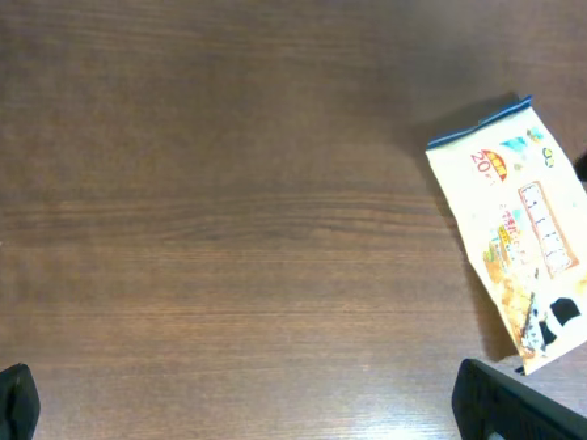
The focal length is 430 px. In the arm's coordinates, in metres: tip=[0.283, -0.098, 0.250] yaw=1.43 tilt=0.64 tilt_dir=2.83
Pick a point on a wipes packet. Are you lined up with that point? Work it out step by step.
Wipes packet: at (549, 262)
Where the gripper would land if lowered straight down: (206, 330)
Gap right in the picture ≈ 0.306 m
Gap up in the picture ≈ 0.062 m
Picture right, in the arm's axes = (cos(yaw), sin(yaw)) = (cos(1.43), sin(1.43)) = (0.140, 0.990)
Picture up, in the arm's axes = (-sin(yaw), cos(yaw)) = (-0.990, 0.140)
Move = gap right * picture right + gap up * picture up = 0.306 * (0.140, 0.990) + 0.062 * (-0.990, 0.140) = (-0.019, 0.312) m
Target = tip + move = (0.283, -0.098) + (-0.019, 0.312) = (0.264, 0.214) m
Length of the move = sqrt((-0.019)^2 + 0.312^2) = 0.313 m
Lined up (within 0.02 m)? 0.313 >= 0.02, so no
